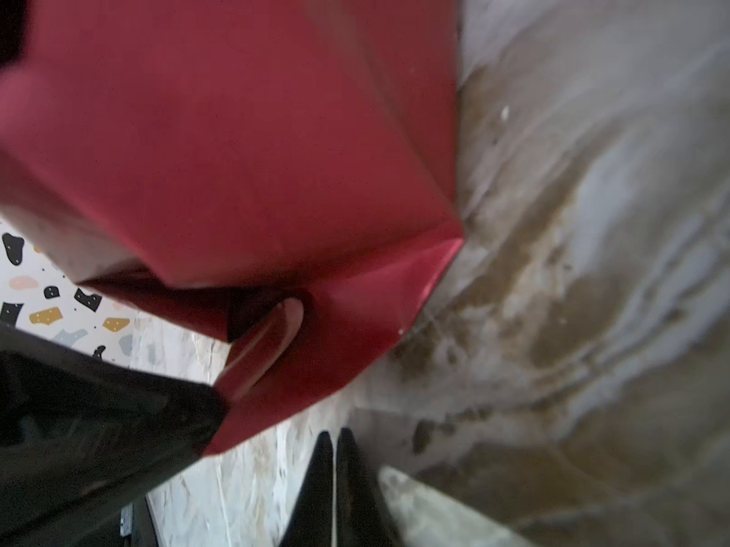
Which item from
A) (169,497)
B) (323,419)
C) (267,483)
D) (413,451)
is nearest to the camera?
(413,451)

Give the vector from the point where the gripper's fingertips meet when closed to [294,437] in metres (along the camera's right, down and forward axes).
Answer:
(-0.018, 0.011, 0.025)

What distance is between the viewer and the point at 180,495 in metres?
0.216

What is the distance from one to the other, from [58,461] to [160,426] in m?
0.020

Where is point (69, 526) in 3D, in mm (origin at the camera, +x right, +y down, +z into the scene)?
(-67, 54, 63)

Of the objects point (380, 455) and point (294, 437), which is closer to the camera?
point (380, 455)

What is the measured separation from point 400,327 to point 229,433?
0.058 meters

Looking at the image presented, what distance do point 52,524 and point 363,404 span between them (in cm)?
7.7

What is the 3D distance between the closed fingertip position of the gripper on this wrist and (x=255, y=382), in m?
0.030

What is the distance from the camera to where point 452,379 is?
0.247 ft

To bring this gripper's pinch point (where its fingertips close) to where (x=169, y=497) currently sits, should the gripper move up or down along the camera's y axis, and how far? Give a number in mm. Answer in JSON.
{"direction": "down", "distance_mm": 123}

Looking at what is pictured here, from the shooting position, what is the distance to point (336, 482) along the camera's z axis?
0.074 metres

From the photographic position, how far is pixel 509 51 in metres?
0.073

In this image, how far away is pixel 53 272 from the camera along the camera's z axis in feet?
1.591

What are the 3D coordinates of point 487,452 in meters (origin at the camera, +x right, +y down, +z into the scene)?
(0.025, 0.036, 0.068)

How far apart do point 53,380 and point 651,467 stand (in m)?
0.140

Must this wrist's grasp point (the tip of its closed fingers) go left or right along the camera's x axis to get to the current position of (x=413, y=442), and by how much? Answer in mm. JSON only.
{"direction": "right", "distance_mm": 23}

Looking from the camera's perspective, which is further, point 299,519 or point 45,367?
point 45,367

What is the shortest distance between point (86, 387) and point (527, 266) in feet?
0.399

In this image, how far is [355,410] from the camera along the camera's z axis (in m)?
0.097

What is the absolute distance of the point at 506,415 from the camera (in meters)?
0.066

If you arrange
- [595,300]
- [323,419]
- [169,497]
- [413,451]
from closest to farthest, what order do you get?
[595,300]
[413,451]
[323,419]
[169,497]

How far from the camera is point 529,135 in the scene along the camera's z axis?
0.225ft

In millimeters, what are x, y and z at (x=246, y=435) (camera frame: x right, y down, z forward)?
(-36, 46, 89)

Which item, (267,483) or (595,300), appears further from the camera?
(267,483)

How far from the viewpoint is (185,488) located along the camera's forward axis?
0.694 feet

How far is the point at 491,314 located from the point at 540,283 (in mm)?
11
